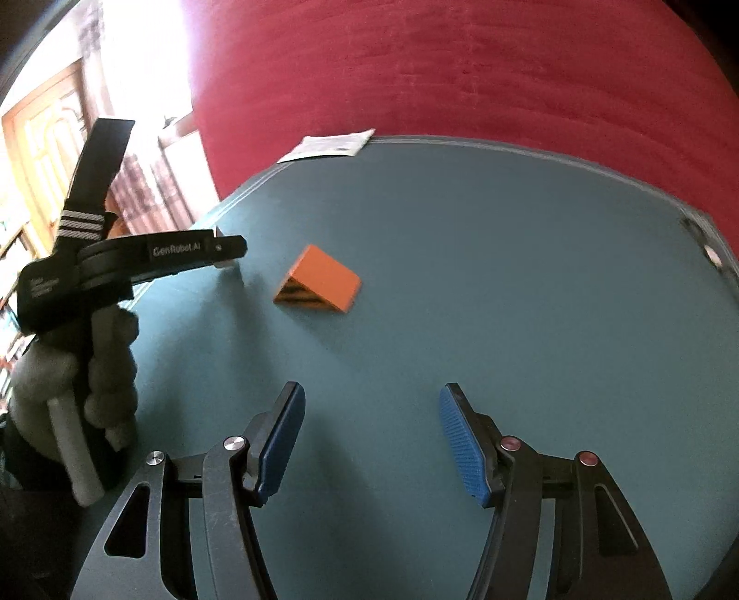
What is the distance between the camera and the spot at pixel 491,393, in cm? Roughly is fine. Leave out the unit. 12
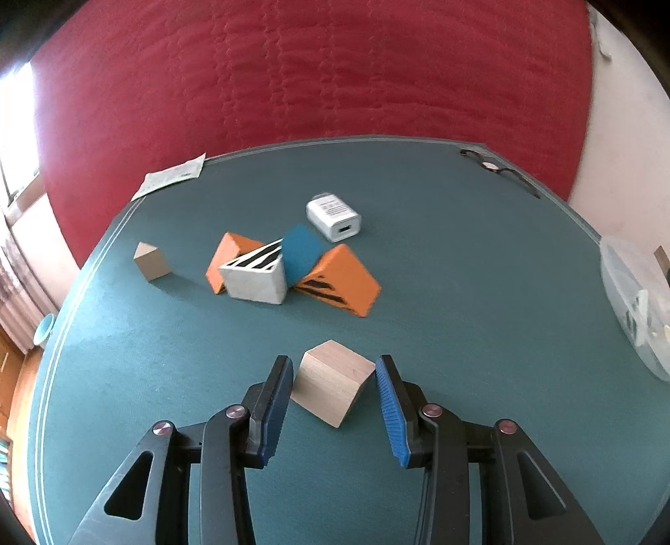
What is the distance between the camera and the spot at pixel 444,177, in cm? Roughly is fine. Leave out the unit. 30
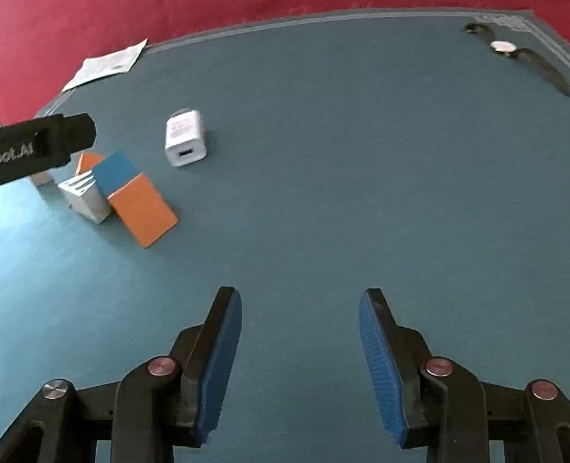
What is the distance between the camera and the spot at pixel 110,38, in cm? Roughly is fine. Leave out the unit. 55
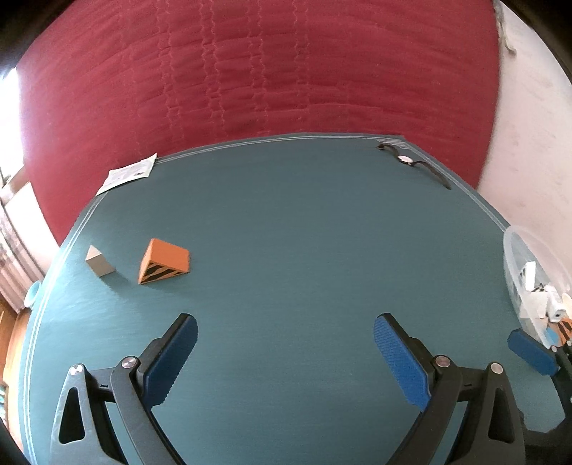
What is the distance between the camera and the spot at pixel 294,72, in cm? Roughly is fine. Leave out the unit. 37
